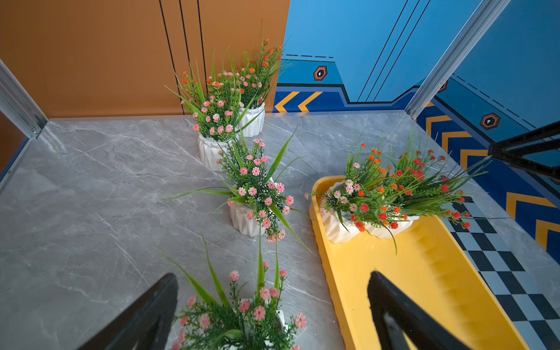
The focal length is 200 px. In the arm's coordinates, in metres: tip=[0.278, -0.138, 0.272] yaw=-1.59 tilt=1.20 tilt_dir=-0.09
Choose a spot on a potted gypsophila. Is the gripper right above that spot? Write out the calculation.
Potted gypsophila: pixel (230, 323)
Going straight down, the gripper lands at: (251, 317)
Offset right in the picture ≈ -0.018 m
Offset up in the picture ≈ -0.002 m
Picture right, in the arm's axes = (cos(yaw), sin(yaw)) = (cos(-1.59), sin(-1.59)) = (-0.019, -1.000)
Picture up, in the arm's axes = (-sin(yaw), cos(yaw)) = (1.000, -0.019)
Move = offset right × picture right + offset up × picture up = -0.018 × (-0.019, -1.000) + (-0.002) × (1.000, -0.019) = (-0.002, 0.018) m
New position = tip + move = (0.278, -0.138) + (-0.002, 0.018) = (0.276, -0.120) m
Distance to move = √((-0.002)² + 0.018²) = 0.018 m
Lined up (within 0.02 m)? 0.018 < 0.02, so yes
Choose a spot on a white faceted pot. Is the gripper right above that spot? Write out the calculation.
White faceted pot: pixel (208, 148)
Going straight down, the gripper lands at: (251, 317)
Offset right in the picture ≈ -0.100 m
Offset up in the picture ≈ 0.277 m
Picture right, in the arm's axes = (cos(yaw), sin(yaw)) = (cos(-1.59), sin(-1.59)) = (-0.019, -1.000)
Picture up, in the arm's axes = (-sin(yaw), cos(yaw)) = (1.000, -0.019)
Move = offset right × picture right + offset up × picture up = -0.100 × (-0.019, -1.000) + 0.277 × (1.000, -0.019) = (0.279, 0.095) m
New position = tip + move = (0.278, -0.138) + (0.279, 0.095) = (0.557, -0.043) m
Distance to move = √(0.279² + 0.095²) = 0.295 m
Lined up (within 0.02 m)? 0.295 ≥ 0.02, so no
